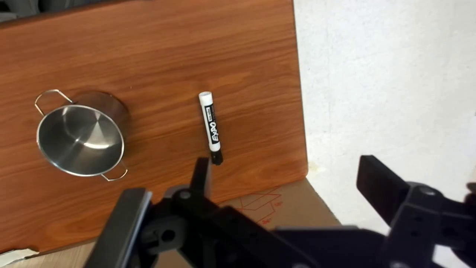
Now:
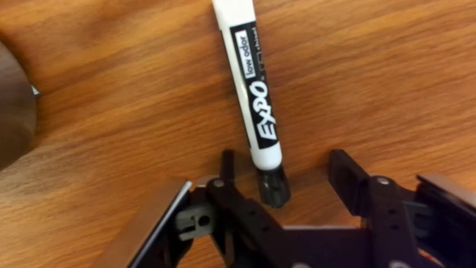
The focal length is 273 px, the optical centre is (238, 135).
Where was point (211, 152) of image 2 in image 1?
[193, 144]
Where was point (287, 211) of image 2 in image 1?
[222, 167]
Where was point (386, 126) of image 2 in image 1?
[259, 136]
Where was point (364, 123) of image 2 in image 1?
[251, 134]
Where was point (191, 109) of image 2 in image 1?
[187, 129]
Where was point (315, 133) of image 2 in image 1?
[233, 138]
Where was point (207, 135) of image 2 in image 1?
[192, 138]
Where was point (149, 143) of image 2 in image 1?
[169, 141]
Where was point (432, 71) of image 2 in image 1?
[273, 118]
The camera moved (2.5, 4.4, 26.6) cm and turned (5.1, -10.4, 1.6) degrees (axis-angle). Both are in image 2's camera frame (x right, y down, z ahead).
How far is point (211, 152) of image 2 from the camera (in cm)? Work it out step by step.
Same point in image 1: (193, 144)
Lens distortion: small
Corrected for the turn = (193, 144) rotated by (-5.1, 10.4, -1.6) degrees = (243, 169)
Shift in x = 243 - 211 = 32 px
Pixels from centre = 243 - 238 = 5 px
Depth = (focal length * move right - pixels from centre * move ahead) / shift = (273 * 2.5 - 5 * 26.6) / 32 = (682.5 - 133) / 32 = 549.5 / 32 = 17.2 cm
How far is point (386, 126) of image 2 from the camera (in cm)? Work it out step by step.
Same point in image 1: (259, 136)
Lens distortion: small
Corrected for the turn = (259, 136) rotated by (-5.1, 10.4, -1.6) degrees = (311, 160)
Shift in x = 311 - 386 = -75 px
Pixels from centre = 311 - 238 = 73 px
Depth = (focal length * move right - pixels from centre * move ahead) / shift = (273 * 2.5 - 73 * 26.6) / (-75) = (682.5 - 1941.8) / (-75) = -1259.3 / (-75) = 16.8 cm
